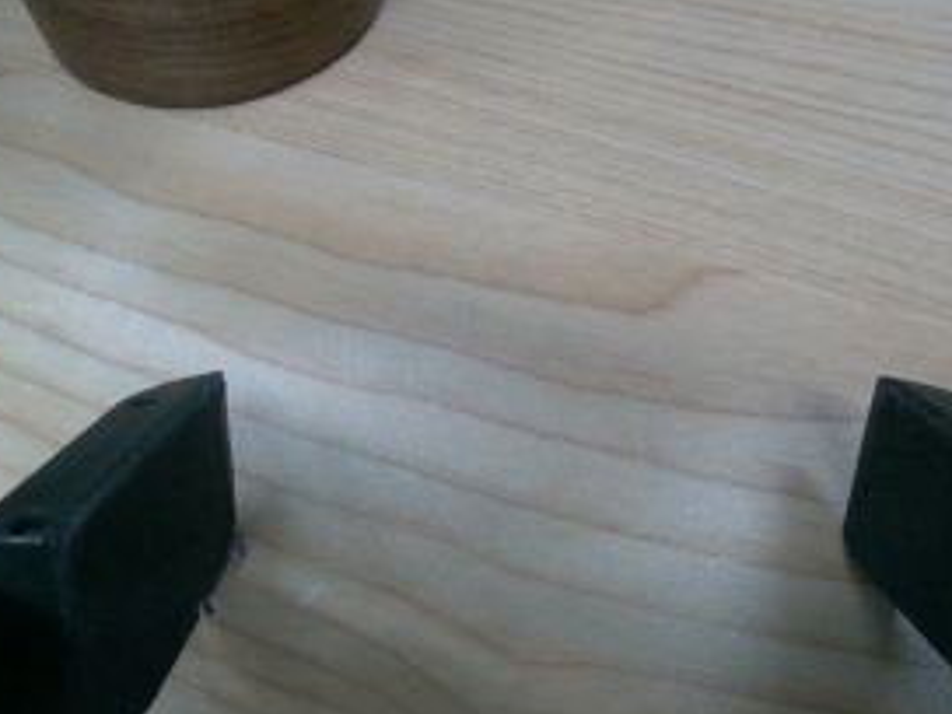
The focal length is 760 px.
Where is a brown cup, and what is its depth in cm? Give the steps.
Position in the image: (180, 36)
Endpoints: (47, 36), (358, 36)
Apparent size = 358 - 47 = 311 px
True size: about 5.4 cm
Depth = focal length * true size / apparent size = 760 * 5.4 / 311 = 13.2 cm
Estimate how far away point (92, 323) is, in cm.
11.6
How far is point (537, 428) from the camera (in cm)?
10.7
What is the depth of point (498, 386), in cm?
11.0
